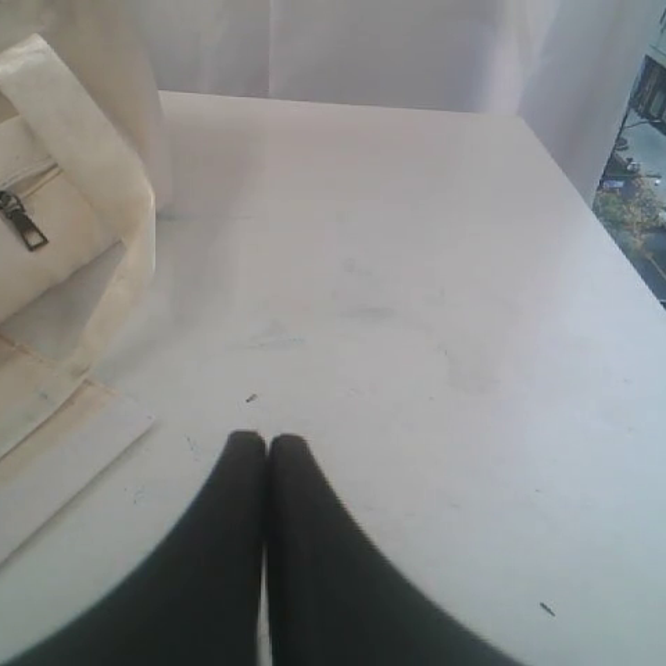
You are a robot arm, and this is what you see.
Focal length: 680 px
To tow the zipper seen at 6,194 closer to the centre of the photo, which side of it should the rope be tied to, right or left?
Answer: right
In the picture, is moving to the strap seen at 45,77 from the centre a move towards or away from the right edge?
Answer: away from
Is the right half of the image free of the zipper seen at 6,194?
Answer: yes
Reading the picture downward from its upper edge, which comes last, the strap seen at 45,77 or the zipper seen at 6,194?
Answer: the zipper
